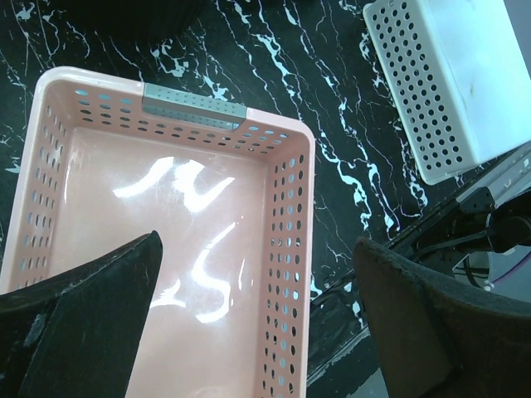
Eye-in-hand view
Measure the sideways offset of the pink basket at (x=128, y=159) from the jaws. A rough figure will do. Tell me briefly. Maybe 122 millimetres left.
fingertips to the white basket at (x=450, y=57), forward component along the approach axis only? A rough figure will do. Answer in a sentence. That'd be 338 millimetres.
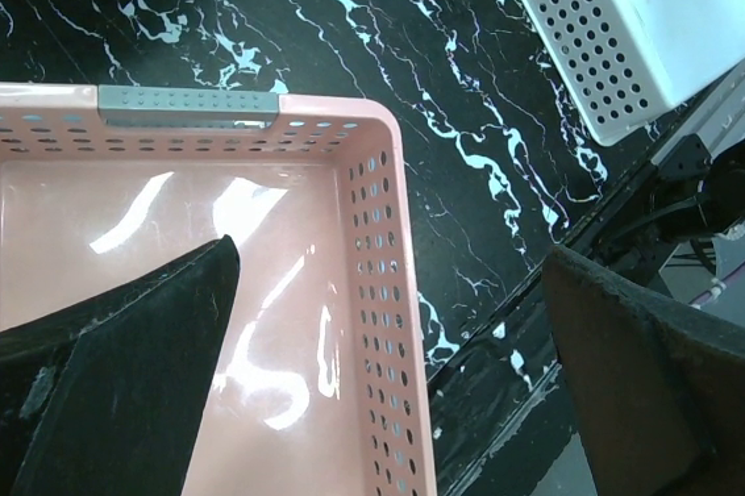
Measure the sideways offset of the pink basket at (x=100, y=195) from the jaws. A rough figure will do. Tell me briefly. Maybe 165 millimetres left.
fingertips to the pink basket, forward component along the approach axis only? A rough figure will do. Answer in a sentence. That'd be 101 millimetres.
